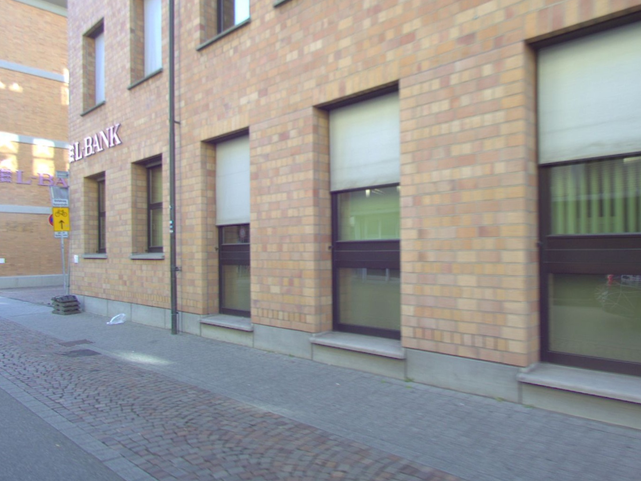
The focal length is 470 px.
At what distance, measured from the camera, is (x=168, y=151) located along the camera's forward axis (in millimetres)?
9565

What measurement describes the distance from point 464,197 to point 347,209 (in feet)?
7.40

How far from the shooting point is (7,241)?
22328 millimetres

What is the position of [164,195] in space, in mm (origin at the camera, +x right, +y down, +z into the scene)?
(-3657, -1020, 11249)

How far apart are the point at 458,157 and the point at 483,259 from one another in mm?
1105

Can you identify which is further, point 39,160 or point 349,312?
point 39,160

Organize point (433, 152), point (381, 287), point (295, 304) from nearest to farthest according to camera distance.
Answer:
1. point (433, 152)
2. point (381, 287)
3. point (295, 304)

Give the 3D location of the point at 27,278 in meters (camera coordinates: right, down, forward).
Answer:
(-13.80, 1.74, 22.84)

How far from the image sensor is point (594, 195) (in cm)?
443

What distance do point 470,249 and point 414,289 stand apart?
825 millimetres

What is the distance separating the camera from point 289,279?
6.99 metres

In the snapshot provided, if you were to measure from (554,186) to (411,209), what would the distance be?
1531 millimetres

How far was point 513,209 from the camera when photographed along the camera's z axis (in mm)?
4600

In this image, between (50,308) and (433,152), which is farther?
(50,308)

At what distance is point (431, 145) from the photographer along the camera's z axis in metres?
5.27

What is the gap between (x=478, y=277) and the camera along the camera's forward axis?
485 centimetres

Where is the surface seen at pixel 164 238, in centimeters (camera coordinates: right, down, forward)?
(-368, -3, 1129)

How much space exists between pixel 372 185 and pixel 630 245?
3081mm

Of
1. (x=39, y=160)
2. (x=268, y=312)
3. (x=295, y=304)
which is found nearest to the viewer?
(x=295, y=304)

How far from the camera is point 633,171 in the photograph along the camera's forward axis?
422 centimetres

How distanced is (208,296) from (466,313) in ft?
17.5

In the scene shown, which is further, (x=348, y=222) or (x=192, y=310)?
(x=192, y=310)

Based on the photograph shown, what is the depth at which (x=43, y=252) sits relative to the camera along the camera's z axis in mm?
23345
